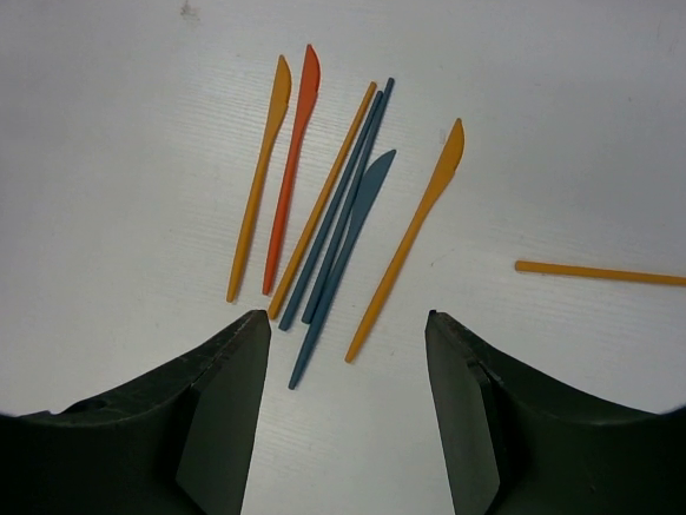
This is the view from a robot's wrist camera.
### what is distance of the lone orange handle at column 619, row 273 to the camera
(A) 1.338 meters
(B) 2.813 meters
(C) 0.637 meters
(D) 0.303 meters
(D)

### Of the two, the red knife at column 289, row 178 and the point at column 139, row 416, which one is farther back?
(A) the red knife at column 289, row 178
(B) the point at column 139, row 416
(A)

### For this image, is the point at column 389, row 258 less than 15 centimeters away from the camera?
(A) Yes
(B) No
(B)

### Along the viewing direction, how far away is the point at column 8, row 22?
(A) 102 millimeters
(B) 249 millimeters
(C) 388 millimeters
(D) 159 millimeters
(C)

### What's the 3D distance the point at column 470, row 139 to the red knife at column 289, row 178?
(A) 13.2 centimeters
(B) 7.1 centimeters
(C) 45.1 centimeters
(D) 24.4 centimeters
(A)

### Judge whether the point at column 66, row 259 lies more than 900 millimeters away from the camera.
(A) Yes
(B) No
(B)

